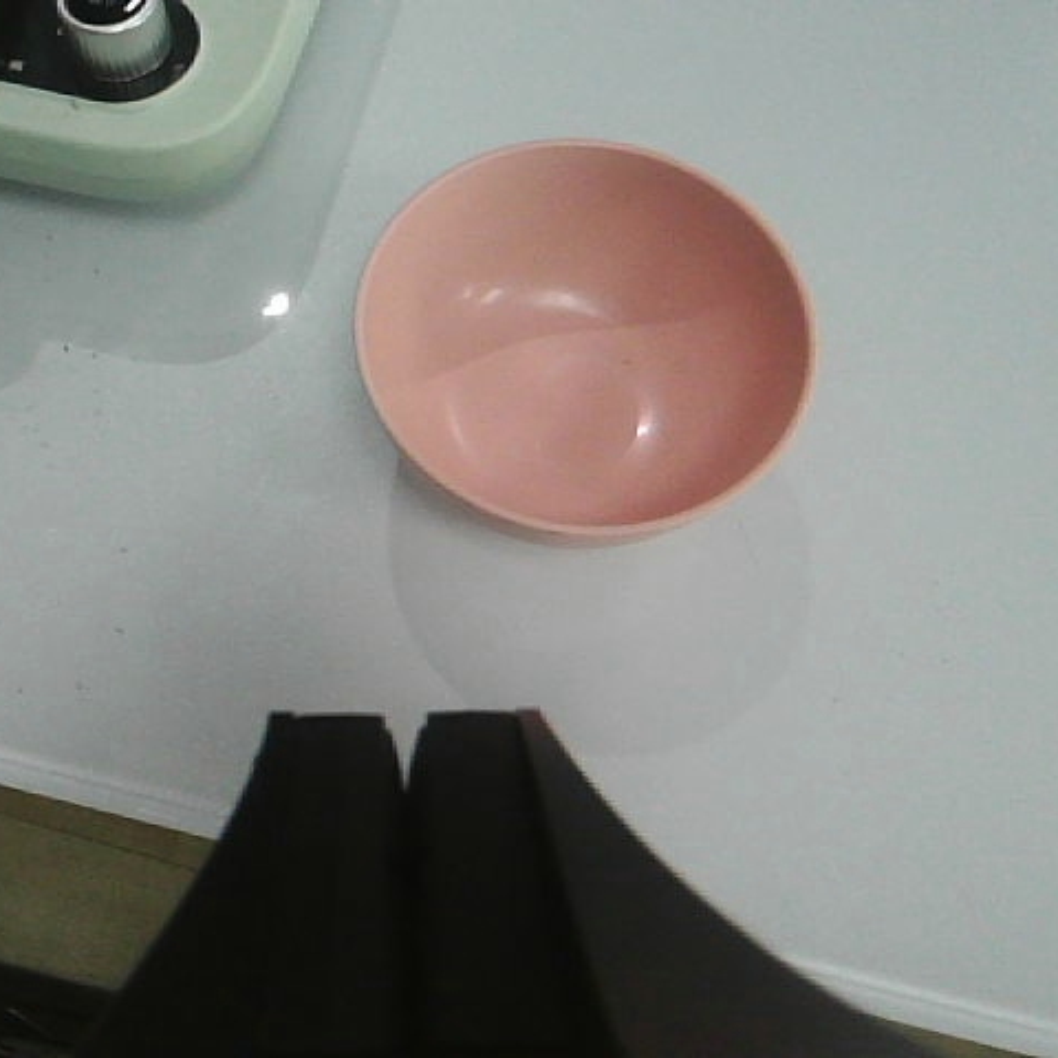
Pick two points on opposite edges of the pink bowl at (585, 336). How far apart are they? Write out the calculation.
Real size: about 13.1 cm
Opposite edges: (380, 242), (788, 436)
Size in the image = sqrt((788 - 380)^2 + (436 - 242)^2) = 452 px
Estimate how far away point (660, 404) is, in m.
0.356
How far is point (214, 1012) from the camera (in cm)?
7.0
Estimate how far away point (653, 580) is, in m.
0.349
